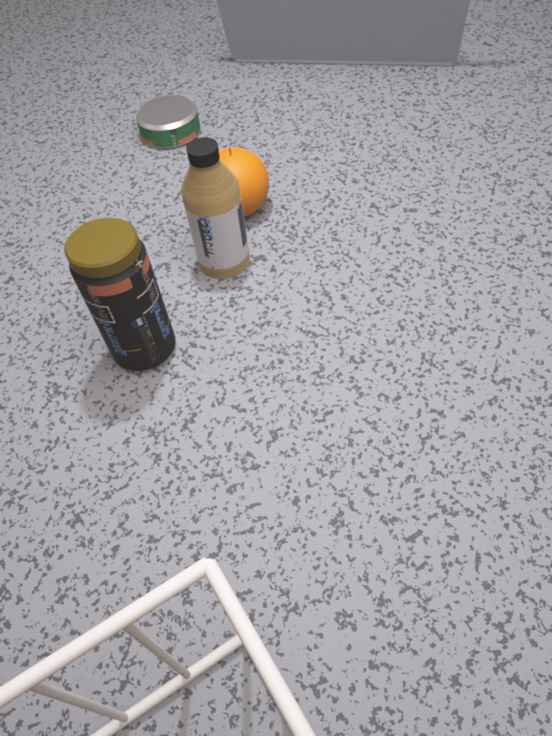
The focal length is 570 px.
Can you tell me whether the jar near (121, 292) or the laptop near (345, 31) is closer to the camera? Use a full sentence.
Checking the jar near (121, 292) against the laptop near (345, 31), the one with less depth is the jar.
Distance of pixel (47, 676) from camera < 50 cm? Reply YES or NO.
YES.
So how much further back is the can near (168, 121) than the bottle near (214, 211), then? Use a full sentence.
The extra depth of the can near (168, 121) over the bottle near (214, 211) is 20.8 cm.
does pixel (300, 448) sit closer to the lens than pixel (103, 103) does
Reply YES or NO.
YES.
